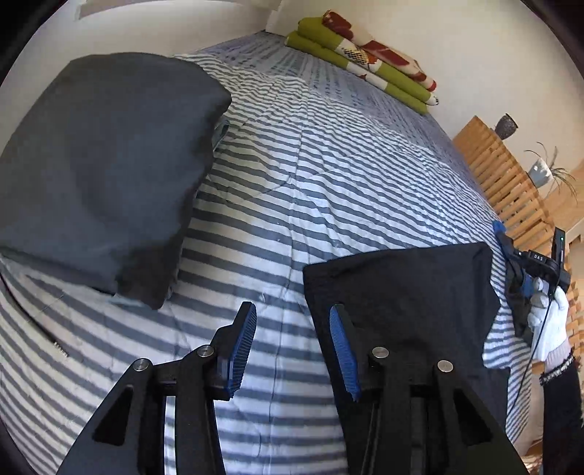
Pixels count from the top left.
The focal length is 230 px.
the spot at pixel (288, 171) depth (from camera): 10.8 in
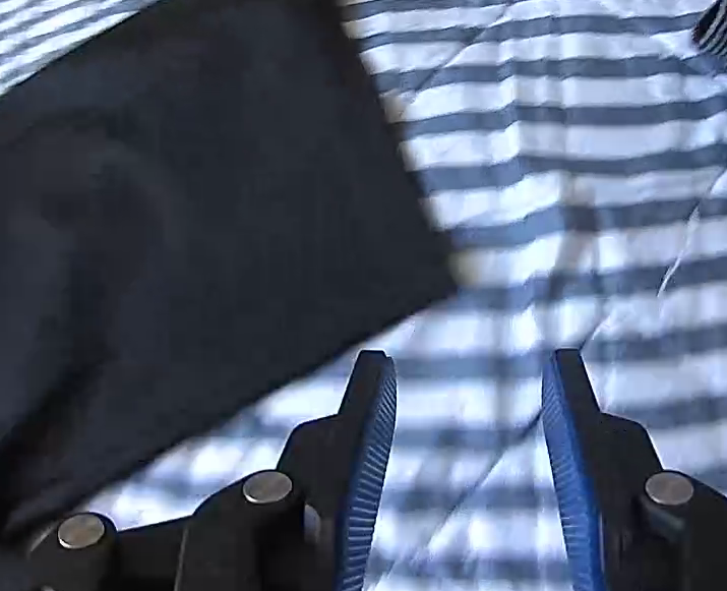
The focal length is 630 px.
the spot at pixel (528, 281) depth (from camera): 7.2 in
